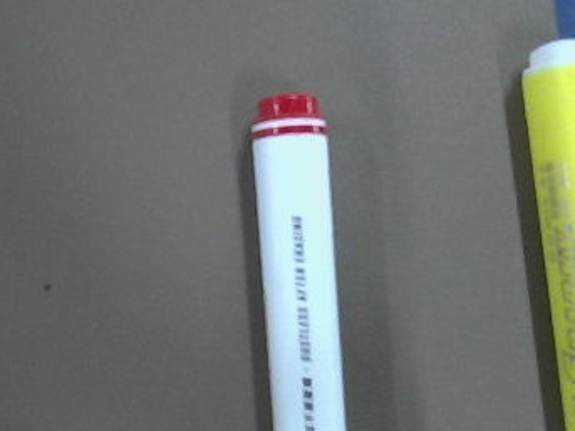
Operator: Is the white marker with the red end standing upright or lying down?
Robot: Lying down
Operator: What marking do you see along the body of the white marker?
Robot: Dark printed lettering runs along its length, including the words "DUSTLESS AFTER ERASING".
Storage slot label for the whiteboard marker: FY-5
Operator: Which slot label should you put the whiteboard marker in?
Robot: FY-5
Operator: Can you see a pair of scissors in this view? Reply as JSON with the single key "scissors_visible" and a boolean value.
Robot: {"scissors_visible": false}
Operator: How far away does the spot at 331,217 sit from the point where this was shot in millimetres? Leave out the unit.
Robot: 165
